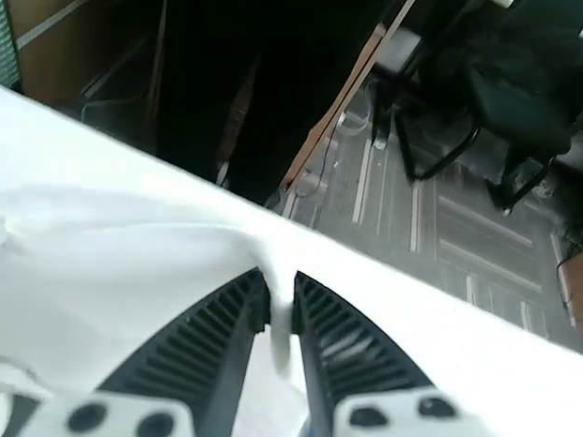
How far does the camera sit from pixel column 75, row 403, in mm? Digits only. 76
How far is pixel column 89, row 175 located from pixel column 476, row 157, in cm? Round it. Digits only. 196
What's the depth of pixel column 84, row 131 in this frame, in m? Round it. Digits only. 0.39
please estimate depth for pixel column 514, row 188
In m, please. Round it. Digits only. 1.86
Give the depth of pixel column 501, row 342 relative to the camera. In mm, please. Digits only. 418
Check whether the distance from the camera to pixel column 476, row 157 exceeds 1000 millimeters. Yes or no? yes
